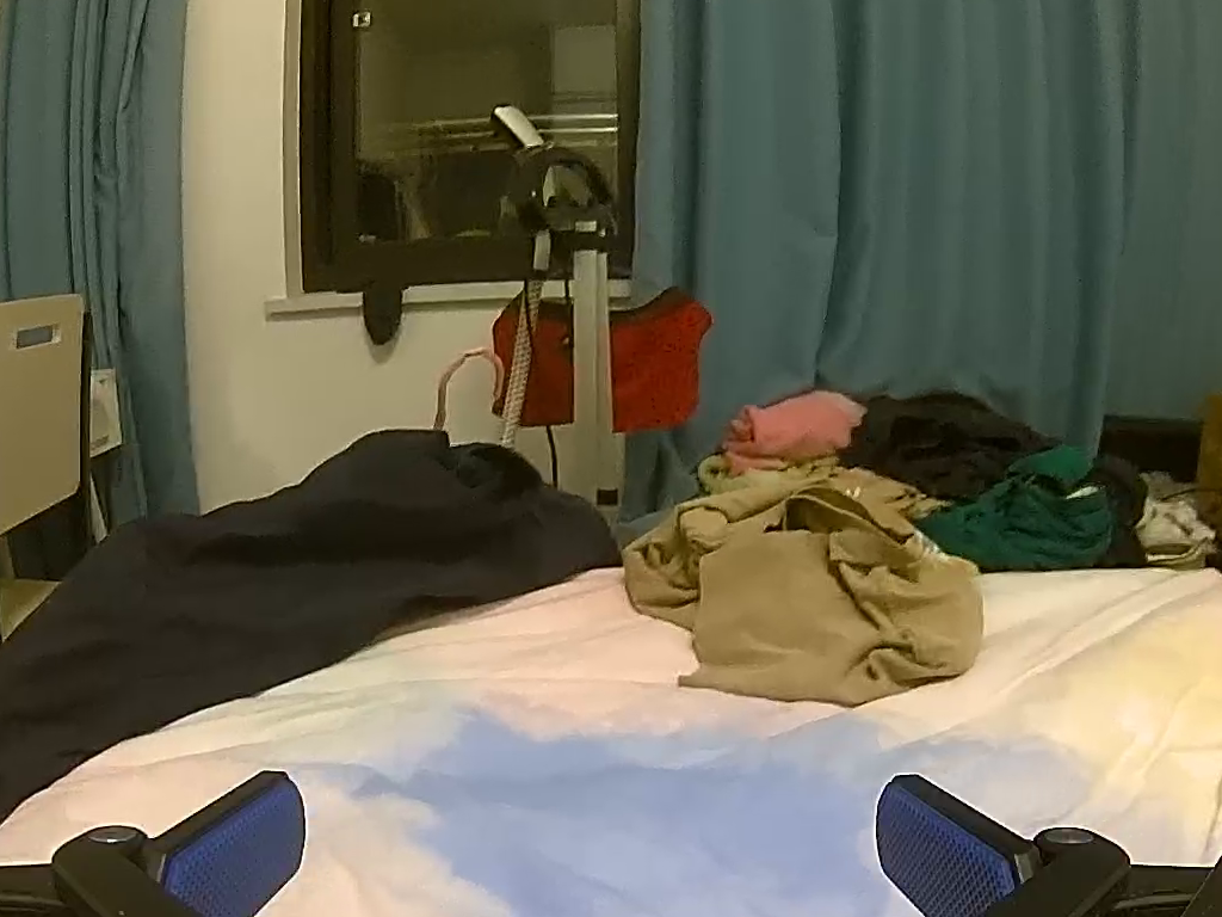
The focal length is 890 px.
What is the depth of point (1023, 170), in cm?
147.0
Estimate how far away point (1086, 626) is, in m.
0.622
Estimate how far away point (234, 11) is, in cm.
146.8
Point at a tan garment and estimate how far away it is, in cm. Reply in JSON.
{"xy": [807, 590], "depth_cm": 59.3}
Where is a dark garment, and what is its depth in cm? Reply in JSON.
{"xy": [183, 617], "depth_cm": 53.0}
